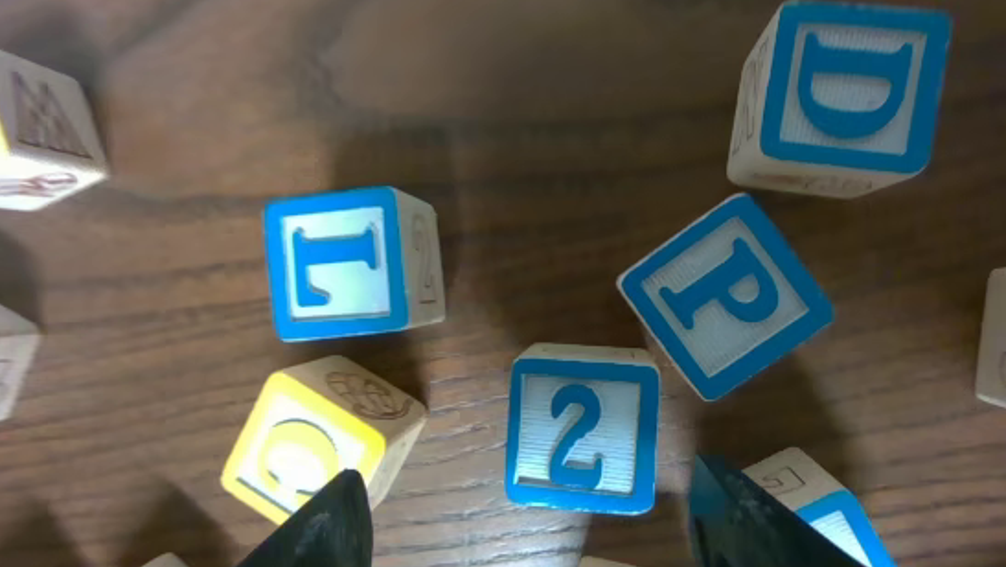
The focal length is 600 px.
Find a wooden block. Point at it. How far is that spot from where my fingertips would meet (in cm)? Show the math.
Where the fingertips would meet: at (511, 516), depth ≈ 9.5 cm
Wooden block: at (17, 155), depth ≈ 14.1 cm
Ahead = object depth - fingertip depth = 14.1 - 9.5 = 4.6 cm
Right of the fingertips ≈ -11.8 cm
Down from the fingertips ≈ -6.8 cm
Straight-line distance = √(ahead² + right² + down²) = √(4.6² + (-11.8)² + (-6.8)²) = 14.4 cm
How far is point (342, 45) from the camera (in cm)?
15.8
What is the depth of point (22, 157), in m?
0.142
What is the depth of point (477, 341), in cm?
15.2
